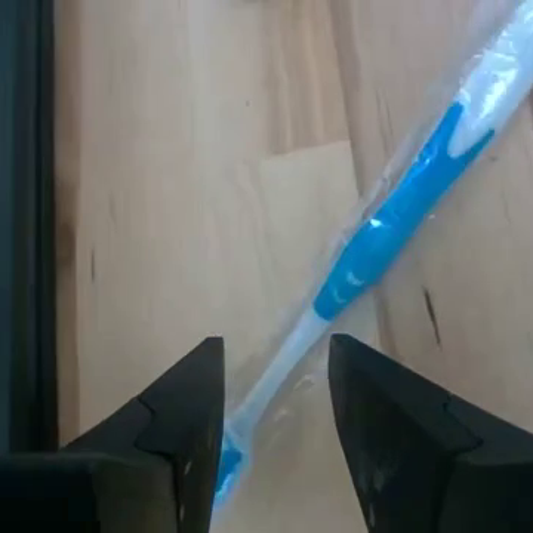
Prompt: Describe the move, relative to the hand, that would put the fingertips at the toothbrushes located at (410, 222). [m]
Response: 0.03 to the right, 0.03 up, 0.02 forward

